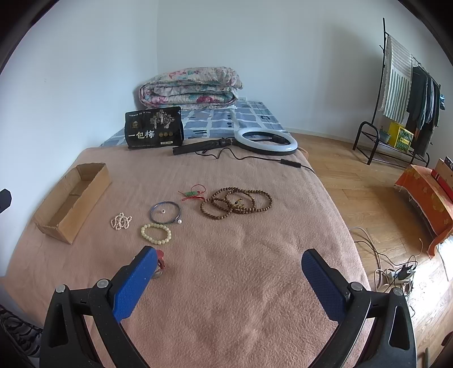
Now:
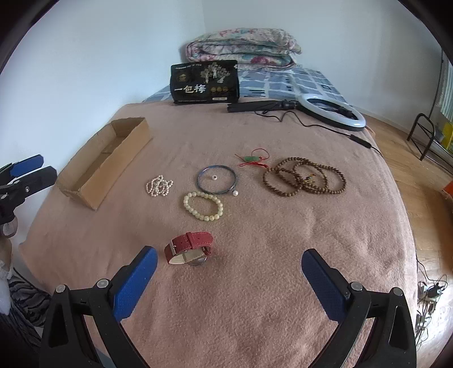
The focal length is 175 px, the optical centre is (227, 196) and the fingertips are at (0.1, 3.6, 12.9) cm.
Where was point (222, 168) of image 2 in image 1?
[169, 203]
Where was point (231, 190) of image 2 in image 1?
[176, 219]
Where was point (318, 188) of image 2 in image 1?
[245, 209]
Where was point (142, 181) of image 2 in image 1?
[108, 218]
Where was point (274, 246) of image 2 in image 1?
[212, 257]
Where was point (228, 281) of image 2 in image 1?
[180, 286]
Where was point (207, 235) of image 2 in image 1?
[161, 255]
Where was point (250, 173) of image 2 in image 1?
[190, 205]
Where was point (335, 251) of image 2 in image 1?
[264, 254]
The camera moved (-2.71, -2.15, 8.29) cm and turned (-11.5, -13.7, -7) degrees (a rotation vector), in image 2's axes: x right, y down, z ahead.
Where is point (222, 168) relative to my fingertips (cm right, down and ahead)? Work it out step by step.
Match in image 1: (169, 203)
Lens distortion: small
With the camera's turn undone = (169, 203) rotated by (11.5, 13.7, 7) degrees = (214, 164)
Parallax in x = 214 - 222 = -8 px, too small to triangulate
Depth ≈ 32.5 cm
Right of the camera = (x - centre x) * depth / focal length = (222 - 227) * 32.5 / 175 = -0.9 cm
Down from the camera = (y - centre y) * depth / focal length = (168 - 196) * 32.5 / 175 = -5.2 cm
From the fingertips = (right, down, depth) - fingertips = (-0.9, -5.2, 32.5) - (0.1, 3.6, 12.9) = (-1.0, -8.8, 19.6) cm
Would the fingertips close on that exact spot? no
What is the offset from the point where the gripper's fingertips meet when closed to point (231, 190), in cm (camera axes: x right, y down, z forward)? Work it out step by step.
Match in image 1: (176, 219)
Lens distortion: too large to triangulate
Depth ≈ 28.9 cm
Right of the camera = (x - centre x) * depth / focal length = (231 - 227) * 28.9 / 175 = 0.7 cm
Down from the camera = (y - centre y) * depth / focal length = (190 - 196) * 28.9 / 175 = -1.0 cm
From the fingertips = (right, down, depth) - fingertips = (0.7, -1.0, 28.9) - (0.1, 3.6, 12.9) = (0.6, -4.6, 16.0) cm
Would the fingertips close on that exact spot? no
